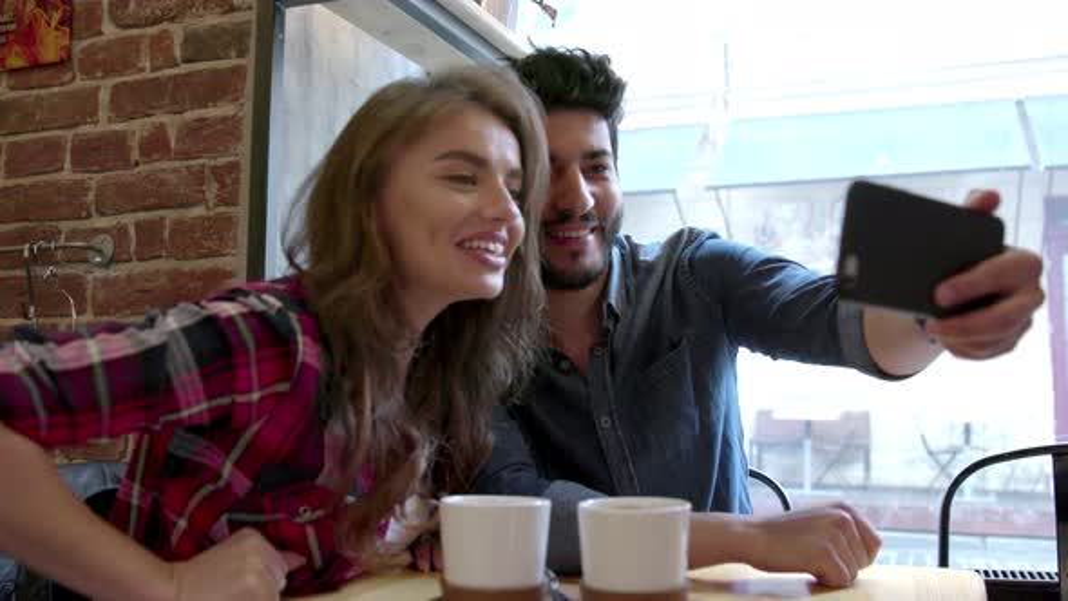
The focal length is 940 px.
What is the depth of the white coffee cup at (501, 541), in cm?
65.6
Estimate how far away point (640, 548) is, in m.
0.634
